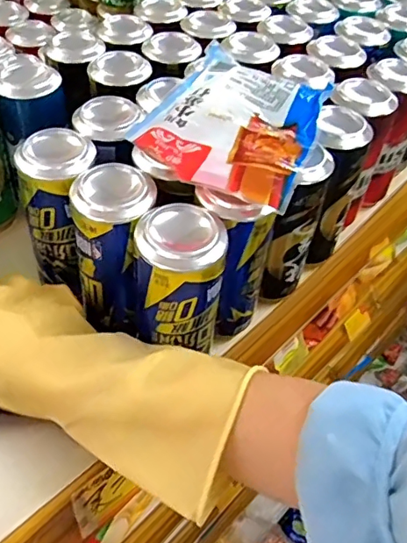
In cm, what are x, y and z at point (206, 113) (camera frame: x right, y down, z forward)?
(0.2, -12.5, 40.4)

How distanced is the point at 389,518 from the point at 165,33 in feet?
1.543

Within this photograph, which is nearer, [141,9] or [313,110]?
[313,110]

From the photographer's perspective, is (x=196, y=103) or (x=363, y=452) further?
(x=196, y=103)

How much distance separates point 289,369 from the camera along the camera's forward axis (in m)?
0.762

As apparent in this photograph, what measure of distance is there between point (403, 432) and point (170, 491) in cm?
14.0

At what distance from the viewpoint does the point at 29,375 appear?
355 millimetres

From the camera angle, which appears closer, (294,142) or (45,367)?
(45,367)

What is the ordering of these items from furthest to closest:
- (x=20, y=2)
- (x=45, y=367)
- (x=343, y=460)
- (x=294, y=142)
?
(x=20, y=2)
(x=294, y=142)
(x=45, y=367)
(x=343, y=460)

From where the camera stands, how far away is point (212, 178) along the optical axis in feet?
1.179

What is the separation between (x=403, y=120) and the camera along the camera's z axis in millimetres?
522

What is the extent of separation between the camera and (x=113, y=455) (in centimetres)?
34.5

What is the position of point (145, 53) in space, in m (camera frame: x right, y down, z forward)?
(-0.060, -0.227, 0.524)

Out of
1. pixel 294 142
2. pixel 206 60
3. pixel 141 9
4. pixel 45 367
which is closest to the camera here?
pixel 45 367

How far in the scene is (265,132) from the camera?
40.2cm

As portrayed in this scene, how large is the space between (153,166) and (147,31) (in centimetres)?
24.6

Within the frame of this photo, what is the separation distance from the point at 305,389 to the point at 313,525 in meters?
0.072

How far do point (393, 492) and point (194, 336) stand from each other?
0.540ft

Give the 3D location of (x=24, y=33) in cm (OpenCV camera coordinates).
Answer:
(-23.1, -30.8, 64.3)

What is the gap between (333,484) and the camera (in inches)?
11.50

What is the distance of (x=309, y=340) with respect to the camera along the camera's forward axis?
0.827 meters

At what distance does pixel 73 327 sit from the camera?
0.393 metres

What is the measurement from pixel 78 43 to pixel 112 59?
0.202 ft
